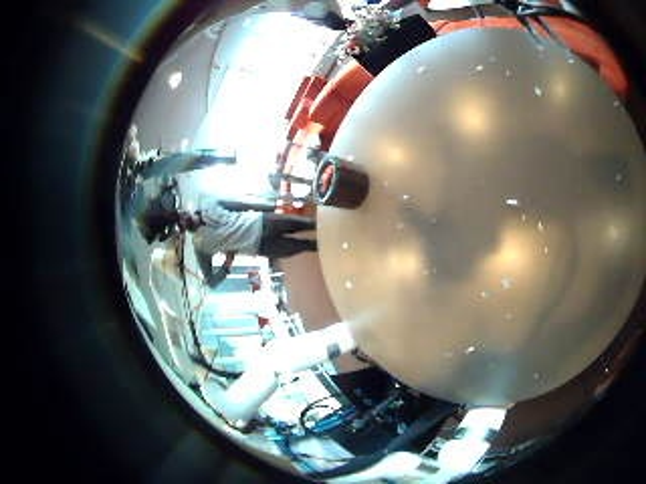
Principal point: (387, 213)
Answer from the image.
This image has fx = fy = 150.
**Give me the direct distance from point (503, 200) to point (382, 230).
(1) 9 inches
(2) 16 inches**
(1) 9 inches

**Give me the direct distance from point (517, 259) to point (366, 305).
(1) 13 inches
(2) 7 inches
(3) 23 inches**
(1) 13 inches

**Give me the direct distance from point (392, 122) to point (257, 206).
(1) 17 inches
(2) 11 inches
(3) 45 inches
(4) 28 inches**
(3) 45 inches

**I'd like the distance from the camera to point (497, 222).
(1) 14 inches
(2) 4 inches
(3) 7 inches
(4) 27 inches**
(3) 7 inches

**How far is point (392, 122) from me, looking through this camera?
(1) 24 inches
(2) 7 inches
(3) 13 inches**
(3) 13 inches

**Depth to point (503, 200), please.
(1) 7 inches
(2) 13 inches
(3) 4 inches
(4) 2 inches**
(1) 7 inches

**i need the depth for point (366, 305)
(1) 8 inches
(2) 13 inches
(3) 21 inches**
(2) 13 inches

